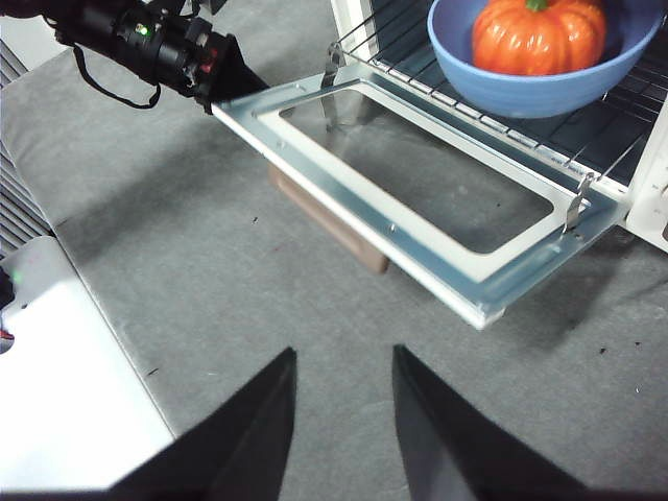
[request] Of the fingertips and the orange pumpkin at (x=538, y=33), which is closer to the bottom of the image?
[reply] The fingertips are closer to the bottom edge than the orange pumpkin at (x=538, y=33).
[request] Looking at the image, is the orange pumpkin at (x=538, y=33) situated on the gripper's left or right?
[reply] Right, I think.
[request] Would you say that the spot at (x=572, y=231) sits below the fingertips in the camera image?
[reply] No.
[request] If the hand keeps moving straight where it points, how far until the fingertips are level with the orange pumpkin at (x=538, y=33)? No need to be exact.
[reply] Still 21 centimetres.
